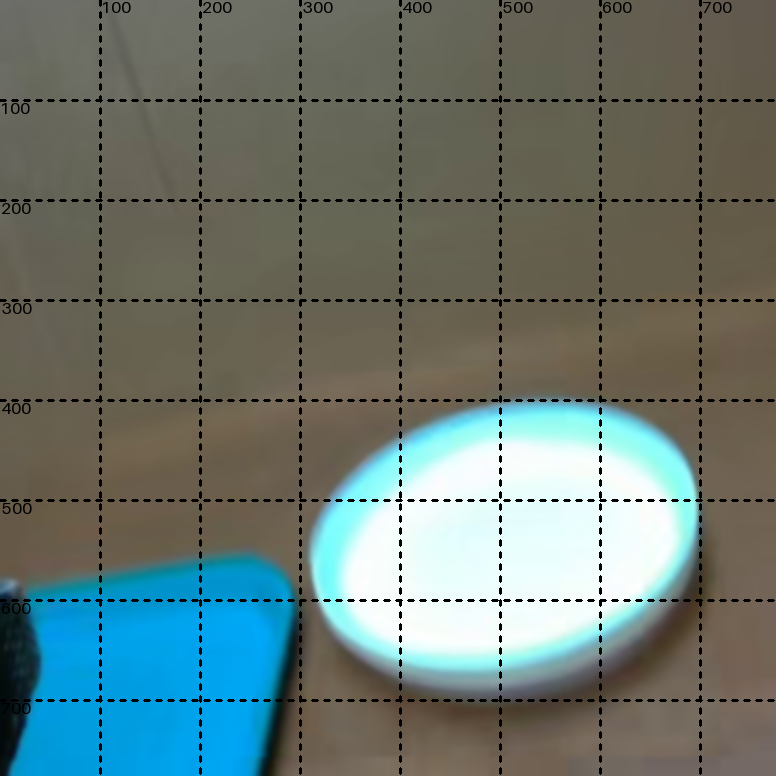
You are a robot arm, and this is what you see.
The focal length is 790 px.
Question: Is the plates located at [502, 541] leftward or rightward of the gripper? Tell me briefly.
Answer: For the plates located at [502, 541], it's right.

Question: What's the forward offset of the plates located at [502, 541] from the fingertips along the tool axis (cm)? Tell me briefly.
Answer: Around 24.4cm forward.

